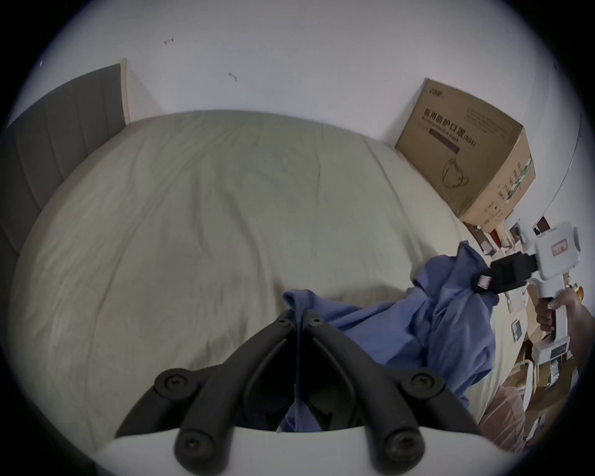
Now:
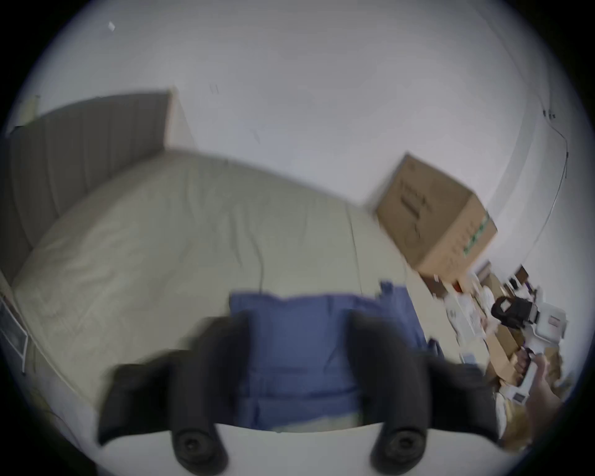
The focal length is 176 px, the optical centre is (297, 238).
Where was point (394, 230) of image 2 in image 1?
[427, 169]
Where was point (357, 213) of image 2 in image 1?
[379, 150]
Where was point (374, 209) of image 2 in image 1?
[395, 144]
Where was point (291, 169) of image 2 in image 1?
[284, 105]
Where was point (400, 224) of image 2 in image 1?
[434, 162]
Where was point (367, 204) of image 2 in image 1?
[387, 138]
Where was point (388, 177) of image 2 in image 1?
[408, 106]
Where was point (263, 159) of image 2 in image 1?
[245, 99]
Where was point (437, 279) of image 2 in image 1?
[480, 229]
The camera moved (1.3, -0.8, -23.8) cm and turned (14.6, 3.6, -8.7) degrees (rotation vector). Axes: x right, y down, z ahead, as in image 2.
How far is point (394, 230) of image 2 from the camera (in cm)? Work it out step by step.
In image 1: (427, 169)
Lens distortion: too large to triangulate
Depth ≈ 98.1 cm
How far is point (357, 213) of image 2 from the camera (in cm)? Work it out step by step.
In image 1: (379, 150)
Lens distortion: too large to triangulate
Depth ≈ 104.9 cm
